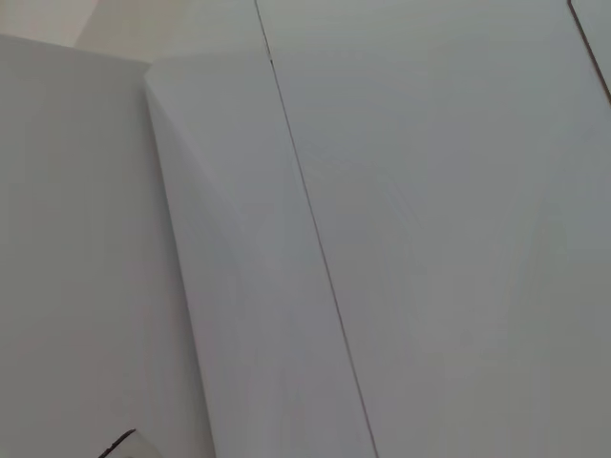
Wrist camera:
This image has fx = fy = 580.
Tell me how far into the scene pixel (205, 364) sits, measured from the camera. Somewhere near 93.0 centimetres.
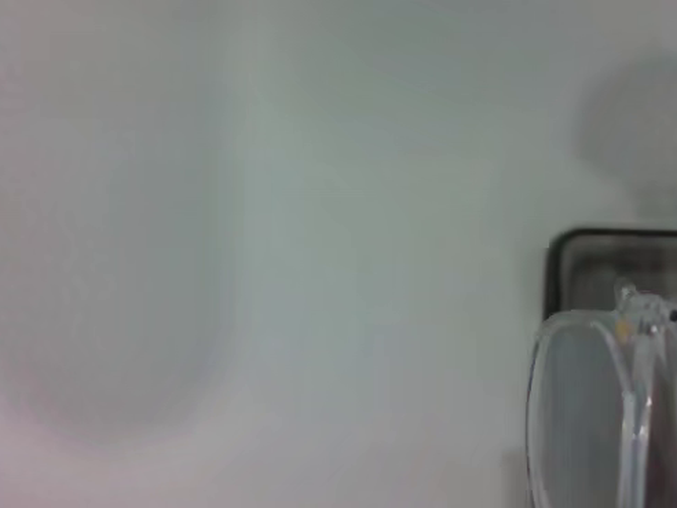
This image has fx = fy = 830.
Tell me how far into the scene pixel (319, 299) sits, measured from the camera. Somewhere near 26.3 centimetres.
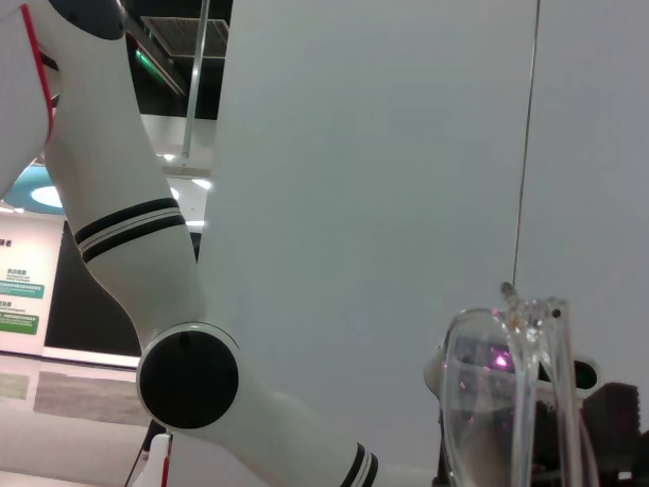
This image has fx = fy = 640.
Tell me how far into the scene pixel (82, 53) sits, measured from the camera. Somewhere near 39.6 centimetres.
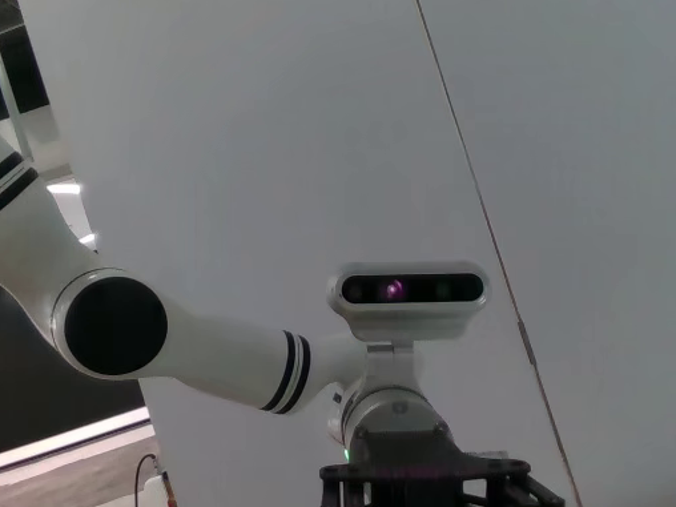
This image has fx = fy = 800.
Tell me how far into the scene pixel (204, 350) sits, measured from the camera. Somewhere near 48.8 centimetres.
